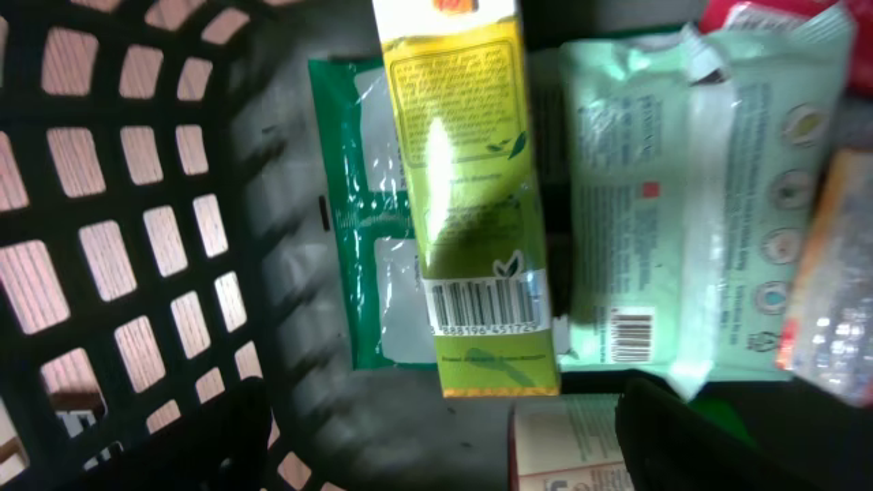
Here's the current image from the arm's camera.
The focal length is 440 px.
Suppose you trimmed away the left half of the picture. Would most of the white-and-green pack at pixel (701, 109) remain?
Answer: yes
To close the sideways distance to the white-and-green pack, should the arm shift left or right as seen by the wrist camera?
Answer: right
